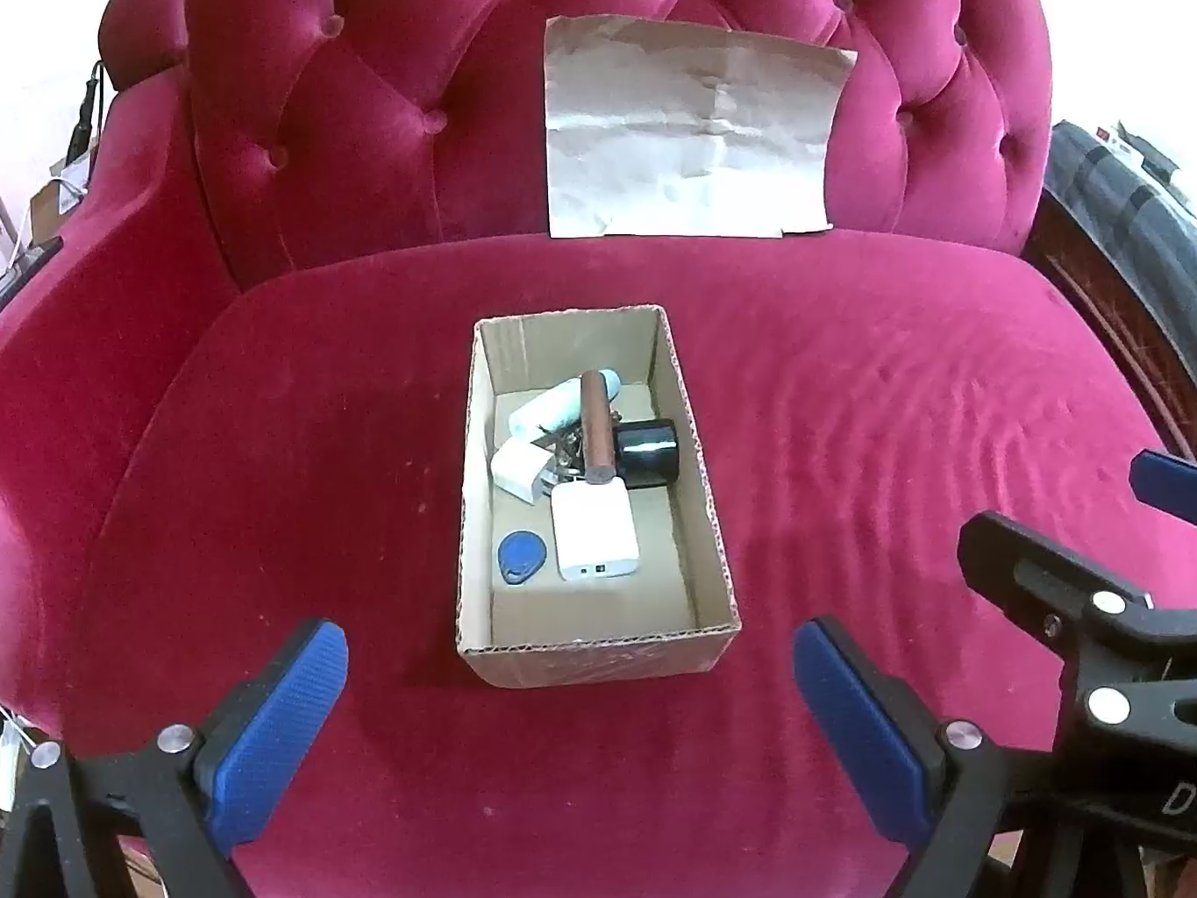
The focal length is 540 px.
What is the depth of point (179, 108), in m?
0.38
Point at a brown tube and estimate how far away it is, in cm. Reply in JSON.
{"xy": [596, 428], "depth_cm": 29.8}
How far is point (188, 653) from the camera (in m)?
0.27
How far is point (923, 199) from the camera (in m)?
0.49
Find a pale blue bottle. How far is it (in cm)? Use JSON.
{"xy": [553, 407], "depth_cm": 32.0}
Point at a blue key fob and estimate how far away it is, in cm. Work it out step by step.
Position in the image: (520, 559)
Opposite edges: (499, 572), (540, 538)
Apparent size = sqrt((540 - 499)**2 + (572 - 538)**2) = 53 px
Real size ~ 3.0 cm
Depth = focal length * real size / apparent size = 540 * 3.0 / 53 = 30.6 cm
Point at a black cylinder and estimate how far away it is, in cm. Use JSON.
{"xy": [646, 452], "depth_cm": 30.4}
